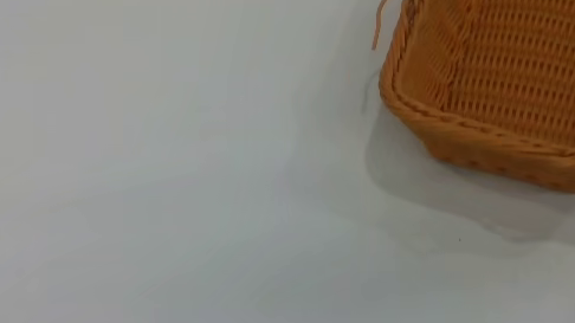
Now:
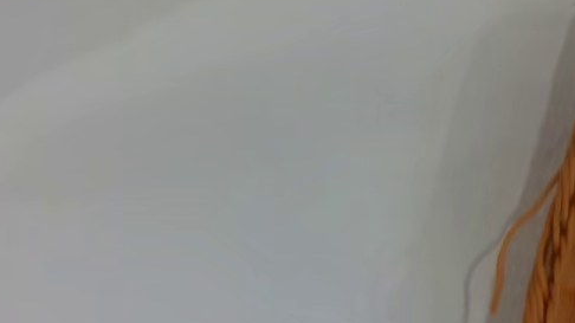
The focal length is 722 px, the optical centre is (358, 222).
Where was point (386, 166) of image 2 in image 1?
[310, 15]
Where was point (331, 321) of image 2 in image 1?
[261, 109]
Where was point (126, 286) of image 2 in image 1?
[104, 85]
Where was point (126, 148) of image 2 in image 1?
[113, 0]
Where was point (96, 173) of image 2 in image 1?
[89, 14]
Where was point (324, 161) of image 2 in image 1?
[264, 11]
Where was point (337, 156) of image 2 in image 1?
[274, 9]
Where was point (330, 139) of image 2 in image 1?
out of view
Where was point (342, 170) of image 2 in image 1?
[277, 17]
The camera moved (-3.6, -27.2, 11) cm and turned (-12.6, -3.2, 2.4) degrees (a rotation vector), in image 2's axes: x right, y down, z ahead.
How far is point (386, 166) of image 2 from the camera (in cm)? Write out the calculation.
Match in image 1: (310, 15)
Lens distortion: small
Corrected for the turn = (310, 15) rotated by (12.6, 3.2, -2.4) degrees = (335, -169)
Shift in y = -169 − 166 = -335 px
Pixels from centre = -169 − 222 = -391 px
Depth = (focal length × move down − pixels from centre × move ahead) / shift = (722 × (-27.2) − (-391) × 11) / (-335) = (-19638.4 − (-4301)) / (-335) = -15337.4 / (-335) = 45.8 cm
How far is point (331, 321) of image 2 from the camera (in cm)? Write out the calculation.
Match in image 1: (261, 109)
Lens distortion: small
Corrected for the turn = (261, 109) rotated by (12.6, 3.2, -2.4) degrees = (289, -57)
Shift in y = -57 − 321 = -378 px
Pixels from centre = -57 − 222 = -279 px
Depth = (focal length × move down − pixels from centre × move ahead) / shift = (722 × (-27.2) − (-279) × 11) / (-378) = (-19638.4 − (-3069)) / (-378) = -16569.4 / (-378) = 43.8 cm
